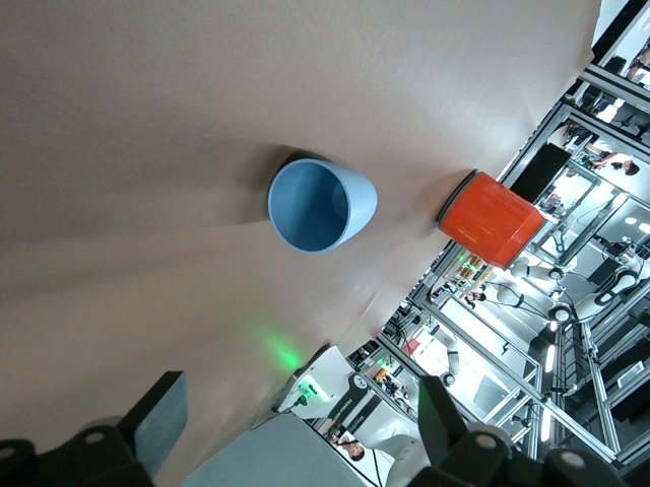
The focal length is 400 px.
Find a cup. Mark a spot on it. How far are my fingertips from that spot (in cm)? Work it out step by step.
Where the fingertips would meet: at (303, 396), depth ≈ 16.4 cm
Cup: at (320, 205), depth ≈ 40.1 cm
Ahead = object depth − fingertip depth = 40.1 − 16.4 = 23.7 cm
Right of the fingertips ≈ 0.2 cm
Down from the fingertips ≈ -10.5 cm
Straight-line distance = √(ahead² + right² + down²) = √(23.7² + 0.2² + (-10.5)²) = 25.9 cm
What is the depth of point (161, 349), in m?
0.376
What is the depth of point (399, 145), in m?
0.504
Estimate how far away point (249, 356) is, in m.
0.586
